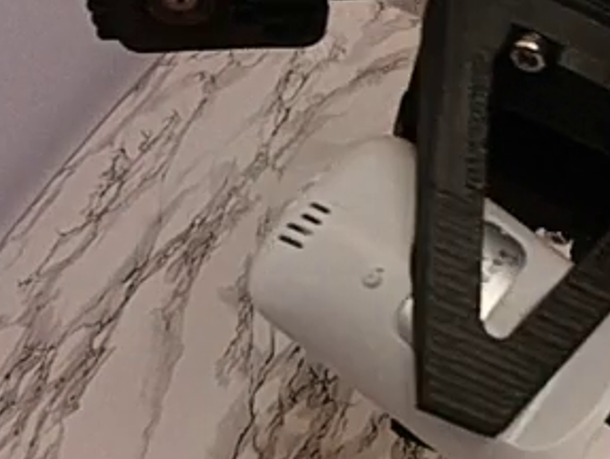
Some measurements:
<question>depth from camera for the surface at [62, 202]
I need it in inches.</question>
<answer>Somewhere near 23.7 inches.</answer>
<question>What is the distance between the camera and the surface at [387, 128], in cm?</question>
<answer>I'd estimate 47.8 centimetres.</answer>
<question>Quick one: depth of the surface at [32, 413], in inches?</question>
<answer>Roughly 17.3 inches.</answer>
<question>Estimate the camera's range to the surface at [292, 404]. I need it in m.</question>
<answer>0.355 metres or so.</answer>
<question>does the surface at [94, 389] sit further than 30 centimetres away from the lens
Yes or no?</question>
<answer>yes</answer>
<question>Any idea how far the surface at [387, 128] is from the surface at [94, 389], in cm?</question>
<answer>Straight line: 25.3 centimetres.</answer>
